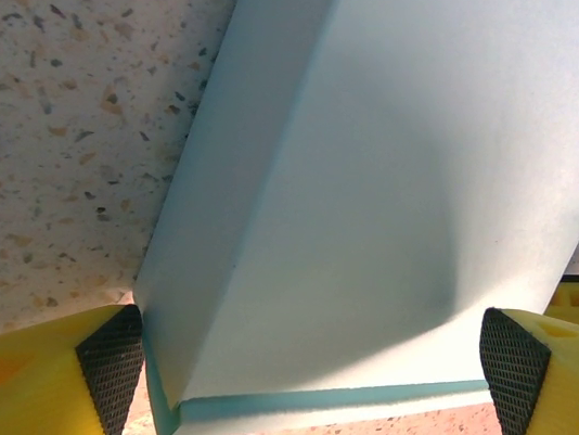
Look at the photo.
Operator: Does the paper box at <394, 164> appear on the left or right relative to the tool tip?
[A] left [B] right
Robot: B
